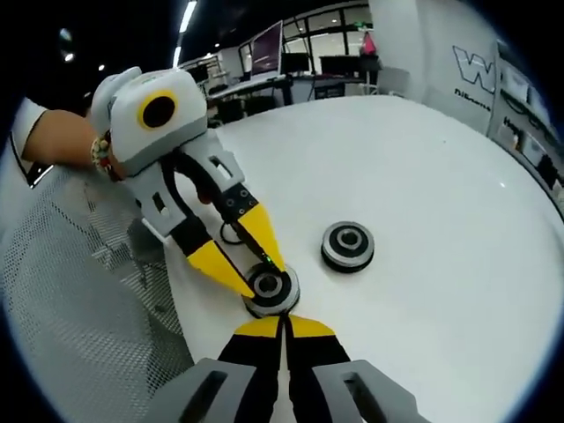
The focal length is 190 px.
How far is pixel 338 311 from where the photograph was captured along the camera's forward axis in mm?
121

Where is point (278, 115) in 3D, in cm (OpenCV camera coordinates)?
(-1.6, -32.2, 48.5)

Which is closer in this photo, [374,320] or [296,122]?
[374,320]

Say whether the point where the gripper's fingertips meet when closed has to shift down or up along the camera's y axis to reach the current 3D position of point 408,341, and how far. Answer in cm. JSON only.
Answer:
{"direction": "down", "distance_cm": 2.3}

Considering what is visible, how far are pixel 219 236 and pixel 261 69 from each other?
77.6 cm

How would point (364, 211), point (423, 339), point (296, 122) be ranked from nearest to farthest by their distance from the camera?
point (423, 339), point (364, 211), point (296, 122)

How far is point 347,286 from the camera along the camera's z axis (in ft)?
0.437

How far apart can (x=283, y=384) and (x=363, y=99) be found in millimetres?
893

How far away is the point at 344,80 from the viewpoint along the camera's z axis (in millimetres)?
1615

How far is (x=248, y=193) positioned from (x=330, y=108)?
0.520 meters

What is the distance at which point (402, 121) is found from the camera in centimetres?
39.7

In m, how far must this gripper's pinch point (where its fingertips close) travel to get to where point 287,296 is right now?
0.016

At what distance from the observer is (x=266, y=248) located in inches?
4.80

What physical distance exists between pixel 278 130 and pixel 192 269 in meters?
0.339

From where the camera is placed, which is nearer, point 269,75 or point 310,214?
point 310,214

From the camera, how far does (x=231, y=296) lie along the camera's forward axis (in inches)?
5.55

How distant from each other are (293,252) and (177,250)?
129 mm

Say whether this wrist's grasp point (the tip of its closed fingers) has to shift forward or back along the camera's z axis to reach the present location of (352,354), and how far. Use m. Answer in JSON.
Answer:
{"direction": "back", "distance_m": 0.028}

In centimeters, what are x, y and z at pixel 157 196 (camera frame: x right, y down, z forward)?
(-9.3, -2.0, 11.3)

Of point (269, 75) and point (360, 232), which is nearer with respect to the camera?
point (360, 232)

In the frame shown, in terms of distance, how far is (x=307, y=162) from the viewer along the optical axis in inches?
10.34

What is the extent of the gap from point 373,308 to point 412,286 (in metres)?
0.041

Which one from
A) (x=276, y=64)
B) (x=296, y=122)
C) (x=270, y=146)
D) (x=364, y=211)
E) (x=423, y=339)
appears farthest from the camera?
(x=276, y=64)

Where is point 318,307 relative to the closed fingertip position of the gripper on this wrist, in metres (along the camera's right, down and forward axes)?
(0.021, -0.001, 0.001)

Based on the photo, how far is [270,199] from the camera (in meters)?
0.216

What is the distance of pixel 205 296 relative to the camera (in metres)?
0.143

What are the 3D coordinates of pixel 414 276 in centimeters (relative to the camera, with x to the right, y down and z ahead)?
(11.0, 4.4, 12.6)
